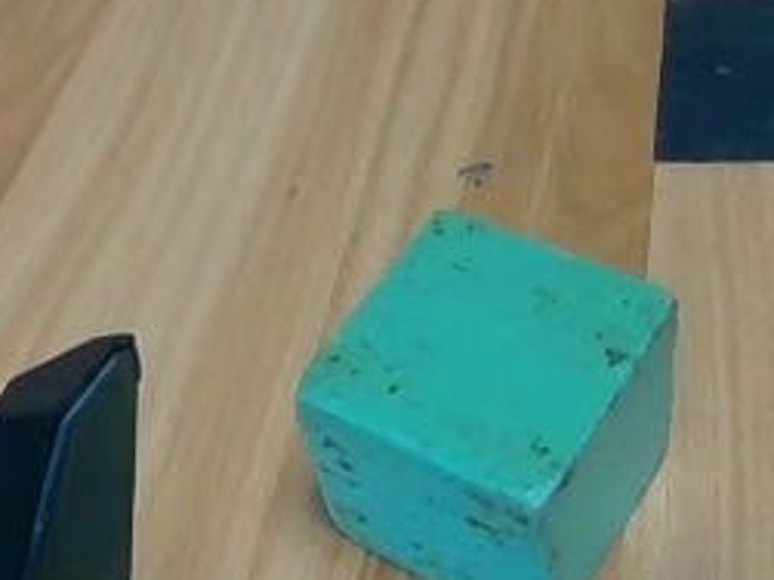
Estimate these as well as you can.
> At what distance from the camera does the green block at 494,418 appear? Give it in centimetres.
17.1
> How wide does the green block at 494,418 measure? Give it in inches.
2.2
